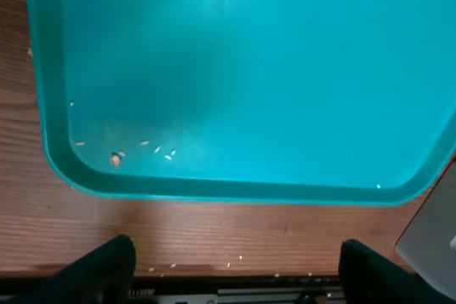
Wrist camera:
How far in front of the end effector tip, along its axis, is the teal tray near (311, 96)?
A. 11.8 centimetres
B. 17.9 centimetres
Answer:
B
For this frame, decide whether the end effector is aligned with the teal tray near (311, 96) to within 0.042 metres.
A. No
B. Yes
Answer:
A
